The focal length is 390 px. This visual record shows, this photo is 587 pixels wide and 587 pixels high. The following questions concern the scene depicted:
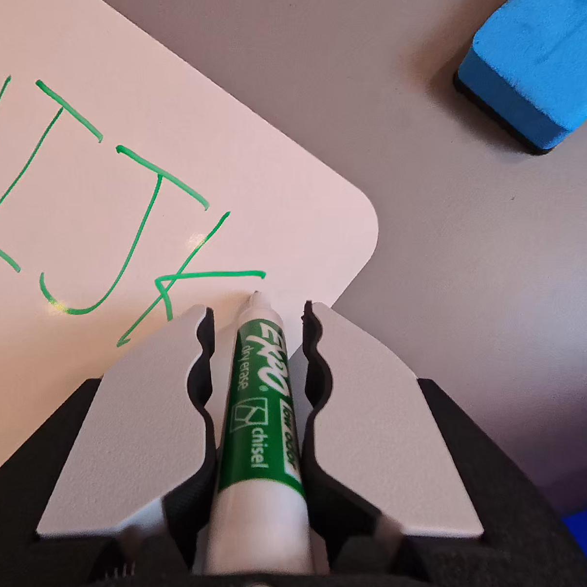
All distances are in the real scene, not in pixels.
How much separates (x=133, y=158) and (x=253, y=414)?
0.145 m

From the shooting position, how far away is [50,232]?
17.7cm

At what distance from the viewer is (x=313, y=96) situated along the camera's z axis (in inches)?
7.00

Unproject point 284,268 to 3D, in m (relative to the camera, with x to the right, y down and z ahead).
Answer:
(-0.005, -0.010, 0.171)

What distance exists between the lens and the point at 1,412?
0.561 feet

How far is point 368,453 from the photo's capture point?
0.074 meters

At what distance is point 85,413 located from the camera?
0.078 meters

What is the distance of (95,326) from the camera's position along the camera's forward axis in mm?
172

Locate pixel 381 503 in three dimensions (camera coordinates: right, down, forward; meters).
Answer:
(0.015, 0.035, 0.064)

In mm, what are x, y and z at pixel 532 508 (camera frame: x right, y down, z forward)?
(39, 36, 66)

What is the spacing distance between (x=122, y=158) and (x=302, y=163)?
82 mm

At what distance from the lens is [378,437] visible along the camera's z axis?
78 mm

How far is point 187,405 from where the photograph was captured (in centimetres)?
8.2

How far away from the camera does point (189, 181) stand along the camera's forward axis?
0.176 m
